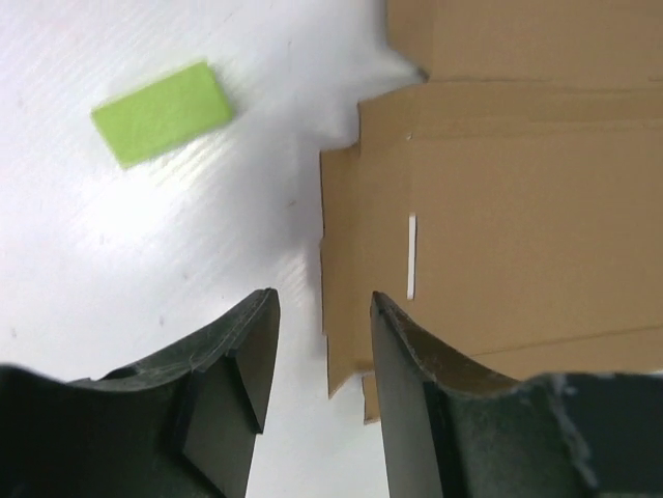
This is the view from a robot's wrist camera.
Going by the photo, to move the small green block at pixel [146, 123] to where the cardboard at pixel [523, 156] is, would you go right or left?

right

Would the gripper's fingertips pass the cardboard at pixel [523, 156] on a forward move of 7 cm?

no

